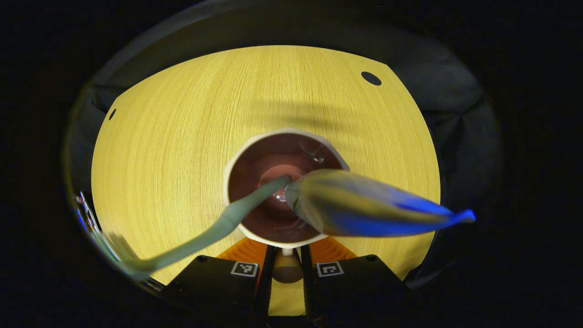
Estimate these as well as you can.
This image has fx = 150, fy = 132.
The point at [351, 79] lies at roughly 259 mm from the camera.
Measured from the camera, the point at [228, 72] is 238 mm away.
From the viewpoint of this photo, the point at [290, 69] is 249 mm away.
